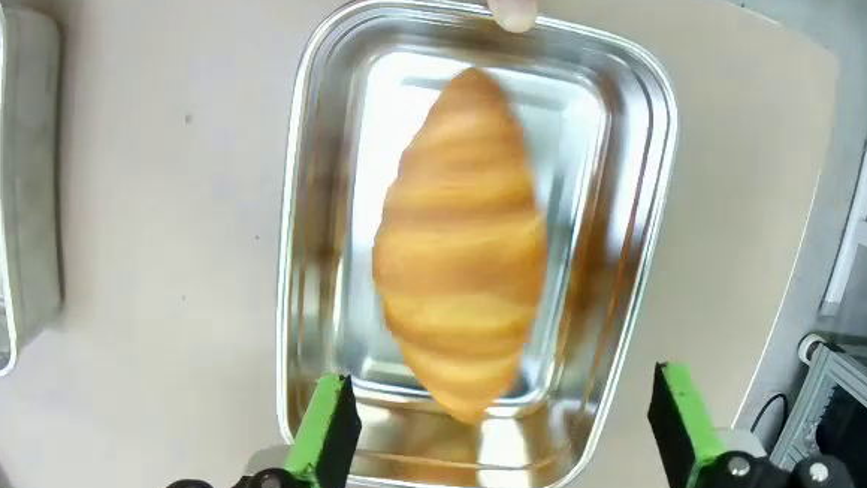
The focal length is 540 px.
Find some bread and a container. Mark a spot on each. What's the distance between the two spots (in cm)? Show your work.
Bread: pixel (461, 246), depth ≈ 18.3 cm
Container: pixel (640, 253), depth ≈ 18.1 cm
Offset across the image ≈ 6.2 cm
Depth offset = 18.3 - 18.1 = 0.2 cm
Distance = sqrt(offset across the image^2 + depth offset^2) = sqrt(6.2^2 + 0.2^2) = 6.2 cm
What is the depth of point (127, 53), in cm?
20.0
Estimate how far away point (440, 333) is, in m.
0.19
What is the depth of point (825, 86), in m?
0.23
